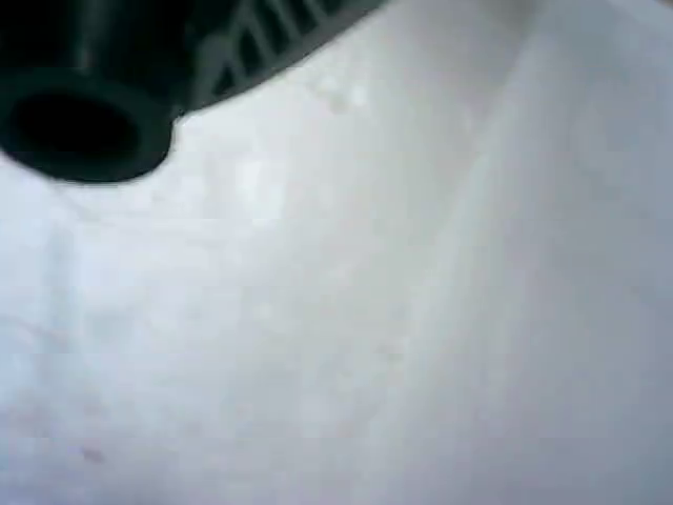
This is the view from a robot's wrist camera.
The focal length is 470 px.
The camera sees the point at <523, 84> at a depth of 178mm.
